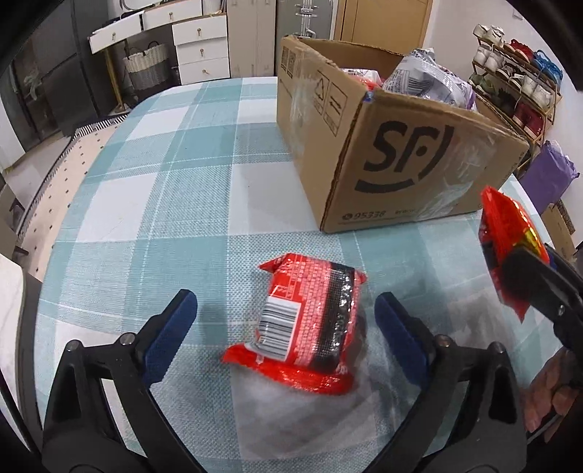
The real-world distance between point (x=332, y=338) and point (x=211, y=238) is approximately 12.4 centimeters.
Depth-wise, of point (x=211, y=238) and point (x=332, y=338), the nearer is point (x=332, y=338).
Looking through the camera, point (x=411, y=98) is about 8.7 centimeters away.
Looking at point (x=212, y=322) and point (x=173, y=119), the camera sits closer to point (x=212, y=322).
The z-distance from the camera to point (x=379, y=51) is 19.7 centimeters.
